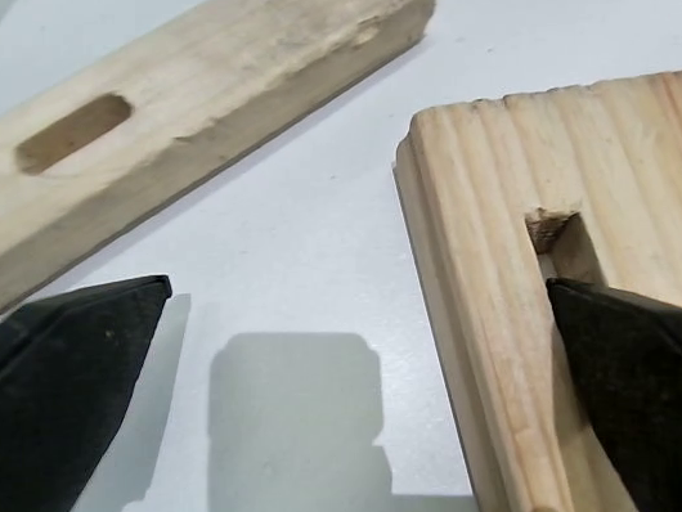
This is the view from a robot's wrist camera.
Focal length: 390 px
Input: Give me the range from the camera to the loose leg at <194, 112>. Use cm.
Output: 10.9 centimetres, roughly.
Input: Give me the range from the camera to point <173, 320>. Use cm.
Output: It's 11.4 centimetres away.
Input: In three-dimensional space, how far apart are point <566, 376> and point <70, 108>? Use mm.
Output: About 141 millimetres apart.
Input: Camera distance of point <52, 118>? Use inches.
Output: Depth: 4.3 inches.
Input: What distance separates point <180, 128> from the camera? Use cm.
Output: Roughly 10.7 centimetres.
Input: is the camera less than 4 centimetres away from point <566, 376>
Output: no
